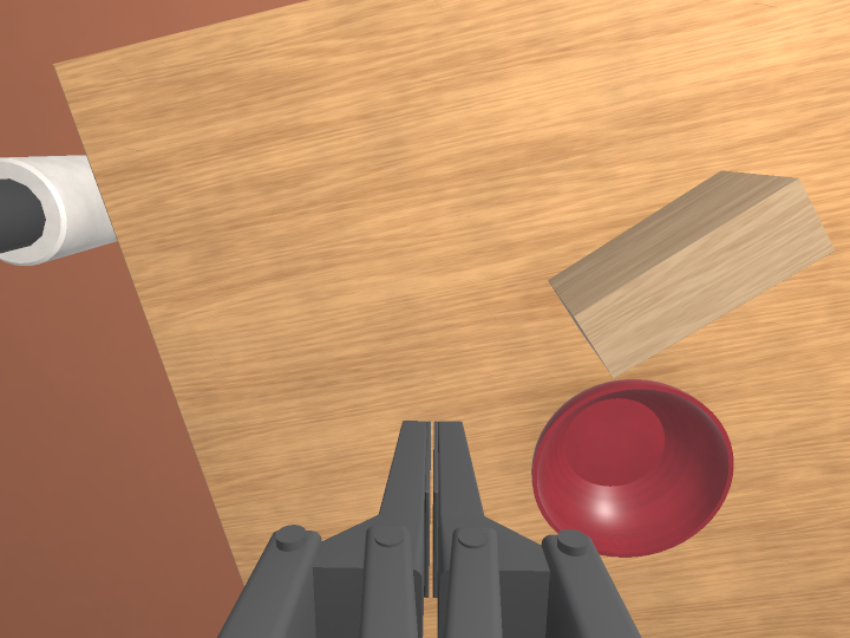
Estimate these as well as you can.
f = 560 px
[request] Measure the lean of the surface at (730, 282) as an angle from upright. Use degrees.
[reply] around 90°
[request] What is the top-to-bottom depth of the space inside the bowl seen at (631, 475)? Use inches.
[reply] around 2.1in
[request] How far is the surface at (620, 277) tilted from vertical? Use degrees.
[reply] around 0°
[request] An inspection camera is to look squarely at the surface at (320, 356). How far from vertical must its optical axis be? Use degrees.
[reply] around 0°
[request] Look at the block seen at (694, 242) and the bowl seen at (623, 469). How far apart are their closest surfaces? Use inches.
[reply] around 1.3in
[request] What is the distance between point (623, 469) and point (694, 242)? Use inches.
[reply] around 10.1in
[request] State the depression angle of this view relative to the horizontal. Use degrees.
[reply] around 73°
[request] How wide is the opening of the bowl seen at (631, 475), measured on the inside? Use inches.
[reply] around 6.3in
